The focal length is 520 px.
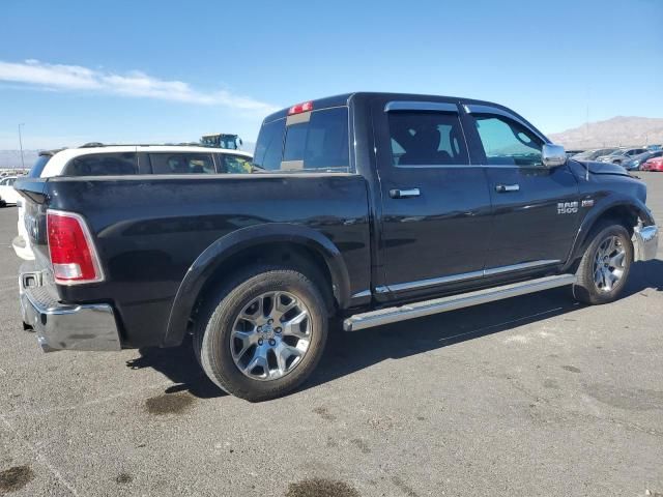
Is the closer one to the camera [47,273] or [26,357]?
[47,273]

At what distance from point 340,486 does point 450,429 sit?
2.66 feet

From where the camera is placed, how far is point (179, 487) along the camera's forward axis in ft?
8.00

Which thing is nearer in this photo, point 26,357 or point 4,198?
point 26,357

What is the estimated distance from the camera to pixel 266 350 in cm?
334

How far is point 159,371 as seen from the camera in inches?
149

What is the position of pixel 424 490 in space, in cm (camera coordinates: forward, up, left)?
(240, -112, -43)

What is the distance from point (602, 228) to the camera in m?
5.12

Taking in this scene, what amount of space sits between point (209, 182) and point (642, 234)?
4.55 metres

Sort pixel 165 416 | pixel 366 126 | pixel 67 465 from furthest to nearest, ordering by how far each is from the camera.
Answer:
pixel 366 126 > pixel 165 416 > pixel 67 465

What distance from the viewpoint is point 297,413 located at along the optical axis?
10.3ft

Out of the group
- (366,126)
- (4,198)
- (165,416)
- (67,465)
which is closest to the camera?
(67,465)

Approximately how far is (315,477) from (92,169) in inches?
259

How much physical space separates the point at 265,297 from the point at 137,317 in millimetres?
781

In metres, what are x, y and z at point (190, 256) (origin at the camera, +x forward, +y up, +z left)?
(2.95, -0.04, 0.80)

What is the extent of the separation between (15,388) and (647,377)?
14.2 ft

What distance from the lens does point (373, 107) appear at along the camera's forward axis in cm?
385

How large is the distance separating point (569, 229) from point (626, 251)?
3.32 ft

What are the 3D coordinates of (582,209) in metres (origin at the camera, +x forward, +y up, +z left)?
(4.85, 0.36, -2.36)

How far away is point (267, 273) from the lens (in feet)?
10.6

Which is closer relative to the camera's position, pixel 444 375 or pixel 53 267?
pixel 53 267

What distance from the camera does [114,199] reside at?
2.75 metres

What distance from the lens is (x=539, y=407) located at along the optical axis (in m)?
3.18
